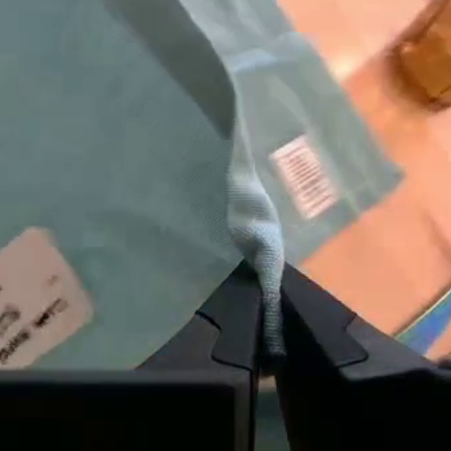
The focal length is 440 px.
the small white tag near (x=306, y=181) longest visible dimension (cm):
4
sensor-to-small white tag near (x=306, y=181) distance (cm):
24
